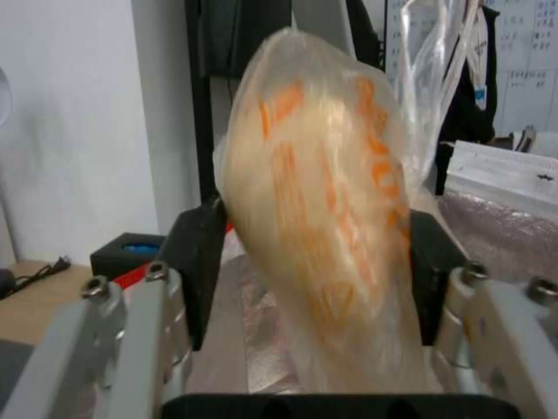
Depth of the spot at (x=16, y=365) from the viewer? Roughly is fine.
~21 inches
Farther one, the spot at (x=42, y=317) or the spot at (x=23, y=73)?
the spot at (x=23, y=73)
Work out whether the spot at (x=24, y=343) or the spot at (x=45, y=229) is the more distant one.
the spot at (x=45, y=229)
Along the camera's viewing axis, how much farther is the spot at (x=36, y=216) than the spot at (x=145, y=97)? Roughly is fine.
~6 inches
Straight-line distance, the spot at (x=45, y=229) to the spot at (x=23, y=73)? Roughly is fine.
~14 inches
